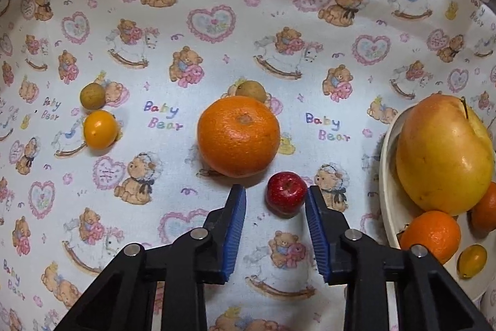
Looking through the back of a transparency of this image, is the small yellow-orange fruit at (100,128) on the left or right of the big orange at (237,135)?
right
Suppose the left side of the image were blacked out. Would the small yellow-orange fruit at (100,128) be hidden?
yes
